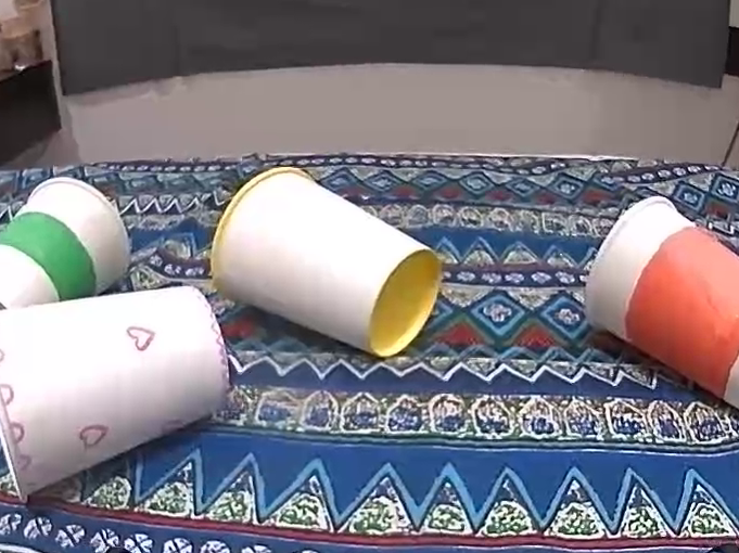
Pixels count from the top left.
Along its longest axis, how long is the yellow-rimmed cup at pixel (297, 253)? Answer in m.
0.109
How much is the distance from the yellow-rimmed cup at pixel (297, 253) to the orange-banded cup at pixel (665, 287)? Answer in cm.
16.0
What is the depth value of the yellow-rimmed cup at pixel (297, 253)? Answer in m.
0.290
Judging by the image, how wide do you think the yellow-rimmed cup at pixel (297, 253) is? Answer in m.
0.060
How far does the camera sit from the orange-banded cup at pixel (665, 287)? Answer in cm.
26.6
